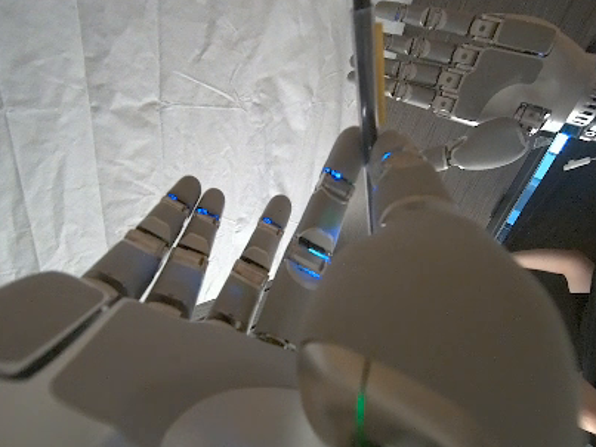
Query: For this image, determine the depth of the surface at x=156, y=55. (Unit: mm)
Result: I'd estimate 549 mm.
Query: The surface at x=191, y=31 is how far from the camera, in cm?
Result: Roughly 57.5 cm.
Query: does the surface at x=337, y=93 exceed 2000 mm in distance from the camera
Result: nope
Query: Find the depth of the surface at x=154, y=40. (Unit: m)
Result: I'd say 0.538 m.
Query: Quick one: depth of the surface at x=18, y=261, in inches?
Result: That's 20.5 in.
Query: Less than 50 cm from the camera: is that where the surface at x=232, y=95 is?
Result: nope
